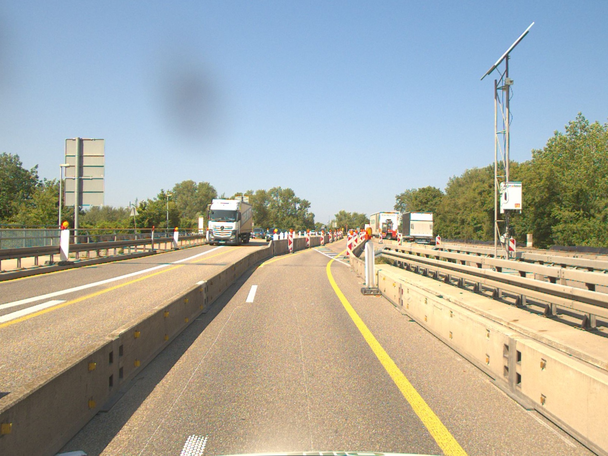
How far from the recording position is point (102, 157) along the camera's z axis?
3705cm

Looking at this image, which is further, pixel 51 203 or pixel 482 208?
pixel 482 208

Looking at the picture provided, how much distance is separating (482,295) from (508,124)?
18.0ft

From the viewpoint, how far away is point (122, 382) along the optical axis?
5.88 meters

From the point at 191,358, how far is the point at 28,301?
21.6 feet

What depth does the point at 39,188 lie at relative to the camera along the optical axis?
50.1 meters

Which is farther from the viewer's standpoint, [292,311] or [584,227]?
[584,227]

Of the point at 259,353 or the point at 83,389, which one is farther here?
the point at 259,353

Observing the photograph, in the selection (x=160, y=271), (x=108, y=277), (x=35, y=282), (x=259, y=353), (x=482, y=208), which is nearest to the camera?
(x=259, y=353)

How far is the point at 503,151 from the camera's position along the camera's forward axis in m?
17.0

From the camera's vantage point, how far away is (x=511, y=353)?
6022 millimetres

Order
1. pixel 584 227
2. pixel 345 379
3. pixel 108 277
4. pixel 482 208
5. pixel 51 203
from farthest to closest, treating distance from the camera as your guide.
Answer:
pixel 482 208 → pixel 584 227 → pixel 51 203 → pixel 108 277 → pixel 345 379

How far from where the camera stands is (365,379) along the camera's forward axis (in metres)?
6.28

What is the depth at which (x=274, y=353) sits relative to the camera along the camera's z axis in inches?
299

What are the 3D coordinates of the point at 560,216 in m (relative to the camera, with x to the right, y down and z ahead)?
(24.43, -1.04, 58.52)

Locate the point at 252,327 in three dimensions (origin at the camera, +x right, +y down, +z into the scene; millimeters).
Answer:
(-788, 1459, 9409)

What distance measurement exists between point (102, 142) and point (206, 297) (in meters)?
28.4

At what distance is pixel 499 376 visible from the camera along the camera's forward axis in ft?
20.8

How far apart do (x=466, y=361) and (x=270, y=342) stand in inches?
101

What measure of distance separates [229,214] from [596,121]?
120ft

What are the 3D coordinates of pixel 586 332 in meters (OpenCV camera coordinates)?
(4.00, 1.41, 8.70)

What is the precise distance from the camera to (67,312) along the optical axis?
1092 centimetres

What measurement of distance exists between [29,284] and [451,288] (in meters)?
10.6
